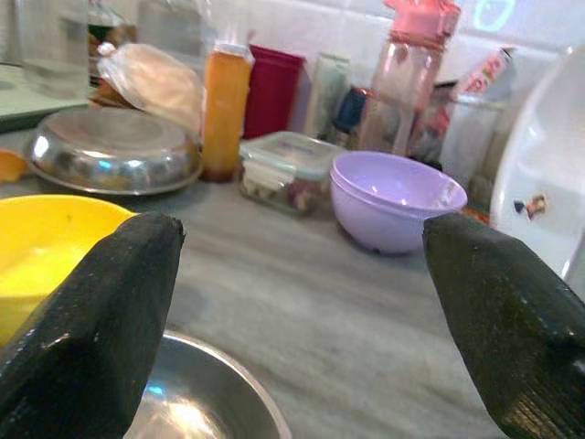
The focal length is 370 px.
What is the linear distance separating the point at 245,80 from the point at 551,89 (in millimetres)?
341

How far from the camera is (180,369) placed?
194 mm

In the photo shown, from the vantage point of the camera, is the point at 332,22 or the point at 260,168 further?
the point at 332,22

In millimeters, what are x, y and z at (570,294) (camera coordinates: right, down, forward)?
(46, 13, 60)

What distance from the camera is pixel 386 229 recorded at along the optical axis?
1.192 feet

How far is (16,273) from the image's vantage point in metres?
0.239

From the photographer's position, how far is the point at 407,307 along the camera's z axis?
12.79 inches

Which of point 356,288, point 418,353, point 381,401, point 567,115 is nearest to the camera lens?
point 381,401

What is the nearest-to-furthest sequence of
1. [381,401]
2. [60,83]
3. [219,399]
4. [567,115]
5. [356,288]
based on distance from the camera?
[219,399] < [381,401] < [356,288] < [567,115] < [60,83]

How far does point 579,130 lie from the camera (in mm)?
382

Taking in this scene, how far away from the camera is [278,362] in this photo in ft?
0.796

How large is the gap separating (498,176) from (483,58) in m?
0.302

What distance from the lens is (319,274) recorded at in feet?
1.133

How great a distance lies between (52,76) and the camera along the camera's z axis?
0.604 metres

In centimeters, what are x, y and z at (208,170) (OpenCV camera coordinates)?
(-10.6, -5.7, 47.9)

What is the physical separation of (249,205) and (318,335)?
0.215m

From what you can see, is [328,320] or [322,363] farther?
[328,320]

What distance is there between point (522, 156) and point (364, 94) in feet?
0.920

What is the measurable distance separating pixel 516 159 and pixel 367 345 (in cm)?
25.8

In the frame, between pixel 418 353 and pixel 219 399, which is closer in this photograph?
pixel 219 399

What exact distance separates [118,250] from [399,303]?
0.297 metres

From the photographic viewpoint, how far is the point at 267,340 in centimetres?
25.8

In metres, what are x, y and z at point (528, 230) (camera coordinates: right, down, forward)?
(0.226, 0.014, 0.350)
